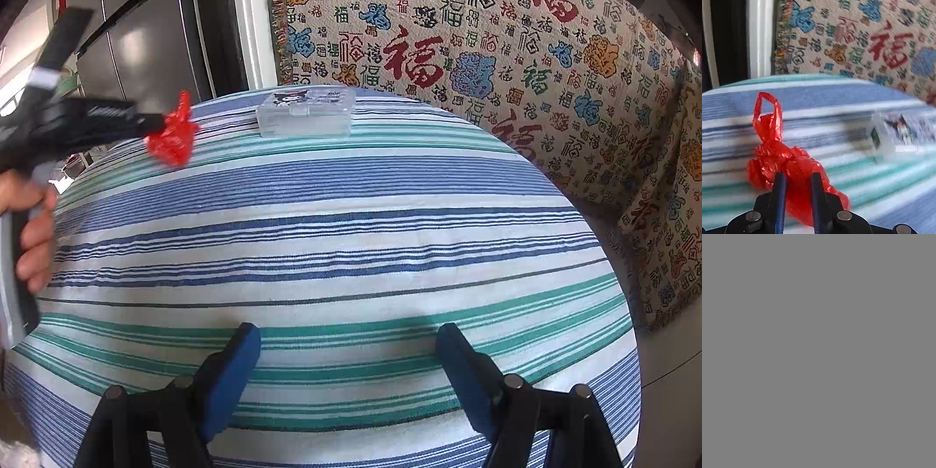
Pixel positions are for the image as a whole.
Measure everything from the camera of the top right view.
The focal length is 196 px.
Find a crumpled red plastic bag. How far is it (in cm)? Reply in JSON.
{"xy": [792, 169], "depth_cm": 13.3}
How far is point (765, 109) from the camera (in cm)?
23.0
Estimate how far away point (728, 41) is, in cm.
40.7
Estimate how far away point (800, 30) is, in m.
0.433
